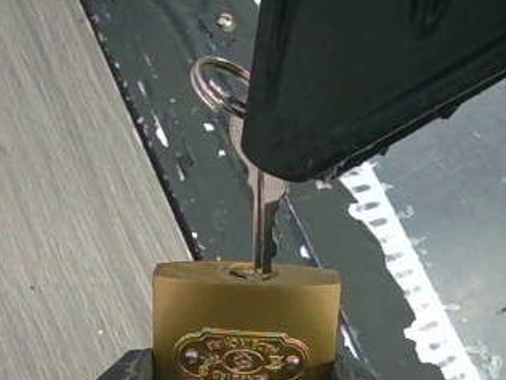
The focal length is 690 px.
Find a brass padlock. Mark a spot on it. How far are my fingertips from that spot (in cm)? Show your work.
Where the fingertips would meet: pixel (234, 371), depth ≈ 14.9 cm
Brass padlock: pixel (247, 323), depth ≈ 13.4 cm
Ahead = object depth - fingertip depth = 13.4 - 14.9 = -1.5 cm
Right of the fingertips ≈ 0.3 cm
Down from the fingertips ≈ -1.1 cm
Total distance = √(ahead² + right² + down²) = √((-1.5)² + 0.3² + (-1.1)²) = 1.9 cm
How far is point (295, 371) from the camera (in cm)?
13.7
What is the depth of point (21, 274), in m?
0.31
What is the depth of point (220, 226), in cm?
36.0
